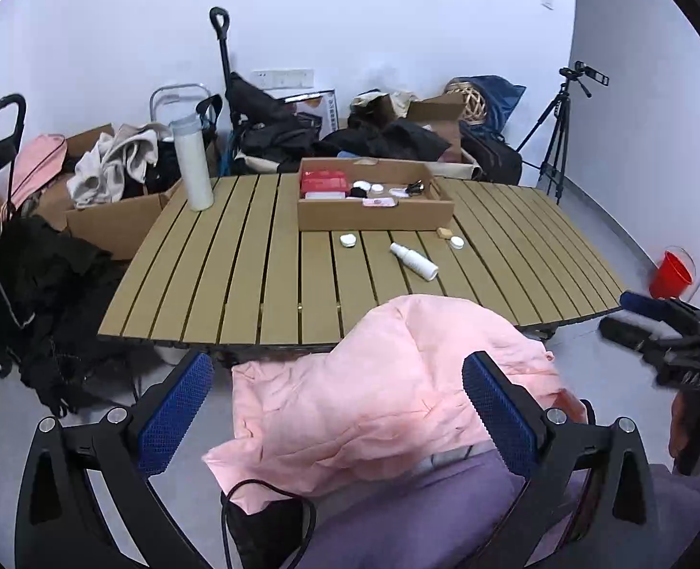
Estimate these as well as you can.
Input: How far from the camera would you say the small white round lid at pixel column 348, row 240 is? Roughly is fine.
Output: ~523 millimeters.
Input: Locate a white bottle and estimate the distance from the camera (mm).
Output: column 413, row 261, 480 millimeters
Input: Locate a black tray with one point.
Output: I don't see a black tray.
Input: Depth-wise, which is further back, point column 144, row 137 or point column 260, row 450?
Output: Point column 144, row 137.
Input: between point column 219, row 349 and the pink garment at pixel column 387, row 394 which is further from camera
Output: Point column 219, row 349.
